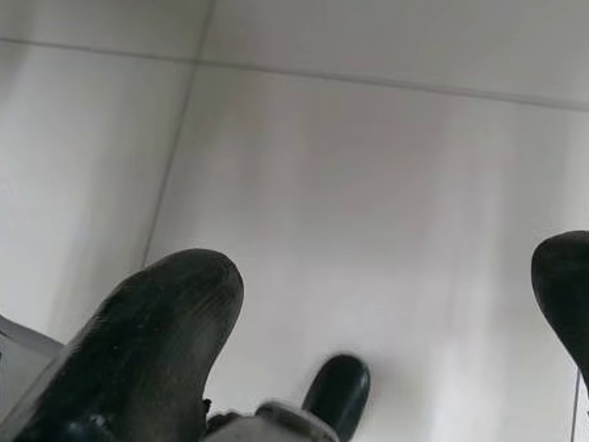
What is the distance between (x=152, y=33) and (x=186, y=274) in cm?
83.1

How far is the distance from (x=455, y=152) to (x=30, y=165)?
0.616m

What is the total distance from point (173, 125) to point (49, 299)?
29.1 cm

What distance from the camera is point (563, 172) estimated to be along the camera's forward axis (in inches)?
24.75

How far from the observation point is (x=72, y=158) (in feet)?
2.666

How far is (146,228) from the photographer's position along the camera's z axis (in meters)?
0.737

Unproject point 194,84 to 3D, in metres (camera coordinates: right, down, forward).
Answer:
(-0.148, -0.206, 0.810)

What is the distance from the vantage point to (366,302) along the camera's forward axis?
2.110 ft

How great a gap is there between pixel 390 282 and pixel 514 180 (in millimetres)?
201

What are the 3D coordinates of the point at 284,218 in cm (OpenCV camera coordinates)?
(-1.2, -0.4, 69.2)

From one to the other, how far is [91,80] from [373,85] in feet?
1.462

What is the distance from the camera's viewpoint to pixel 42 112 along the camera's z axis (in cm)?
85.2

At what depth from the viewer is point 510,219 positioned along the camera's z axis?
627 mm

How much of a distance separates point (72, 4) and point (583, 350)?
3.159 ft

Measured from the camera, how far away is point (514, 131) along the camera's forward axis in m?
0.653

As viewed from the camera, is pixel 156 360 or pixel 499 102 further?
pixel 499 102

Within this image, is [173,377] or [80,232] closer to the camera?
[173,377]

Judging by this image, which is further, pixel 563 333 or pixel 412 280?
pixel 412 280

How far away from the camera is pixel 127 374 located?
0.213 feet

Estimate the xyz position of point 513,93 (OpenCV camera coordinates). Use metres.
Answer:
(0.282, -0.164, 0.655)

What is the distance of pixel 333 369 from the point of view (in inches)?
24.35
